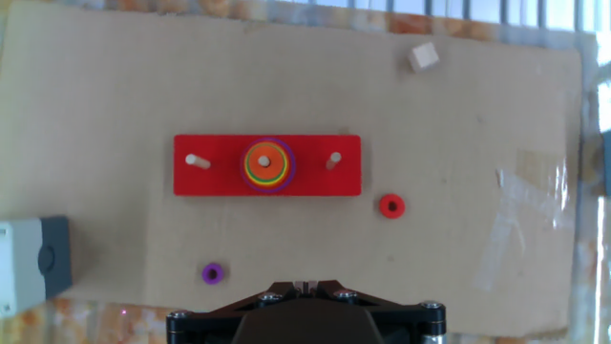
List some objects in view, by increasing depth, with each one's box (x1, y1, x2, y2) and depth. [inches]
1. white and gray box: [0, 216, 73, 318], 14.2 in
2. colorful stacking ring: [242, 138, 295, 193], 14.3 in
3. red wooden peg board: [174, 135, 362, 196], 15.4 in
4. purple ring: [201, 263, 224, 285], 16.6 in
5. red ring: [379, 194, 406, 219], 16.8 in

